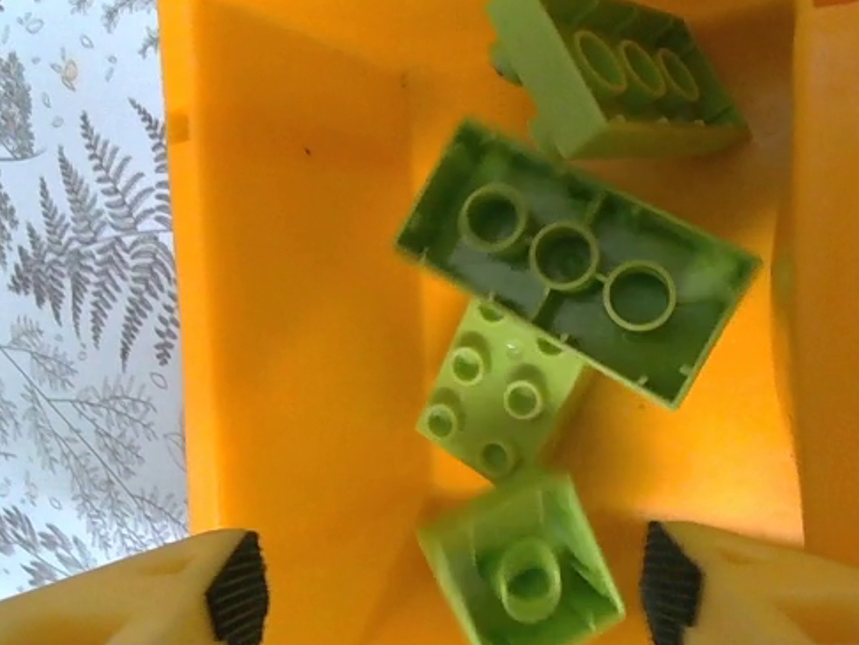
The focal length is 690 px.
The lime green lego at pixel (516, 561) is where the orange container at pixel (327, 30) has to end up. Which way does it move, left or right? Answer: Right
To avoid a collision with the six-stud lime brick at pixel (508, 387), should the gripper sidestep left or right? Answer: Left
To get to the orange container at pixel (327, 30), what vertical direction in the photo does the lime green lego at pixel (516, 561) need to move in? Answer: Up
